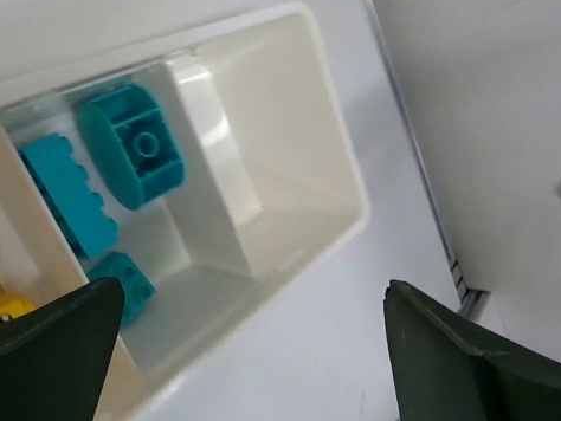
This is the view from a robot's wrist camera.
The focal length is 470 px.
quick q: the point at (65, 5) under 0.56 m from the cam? yep
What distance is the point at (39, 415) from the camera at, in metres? approx. 0.094 m
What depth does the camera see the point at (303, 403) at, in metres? approx. 0.405 m
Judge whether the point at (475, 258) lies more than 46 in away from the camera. nope
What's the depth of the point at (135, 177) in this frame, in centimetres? approx. 24.2 cm
